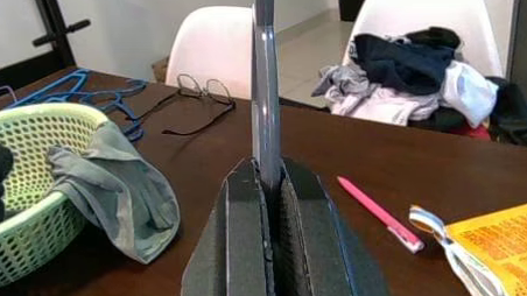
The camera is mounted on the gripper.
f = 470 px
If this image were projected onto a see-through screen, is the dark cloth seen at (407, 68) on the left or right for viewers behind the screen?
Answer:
Left
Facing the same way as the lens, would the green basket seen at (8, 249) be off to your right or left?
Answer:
Left
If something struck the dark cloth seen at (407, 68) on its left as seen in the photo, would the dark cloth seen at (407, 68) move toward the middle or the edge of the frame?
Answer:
The edge
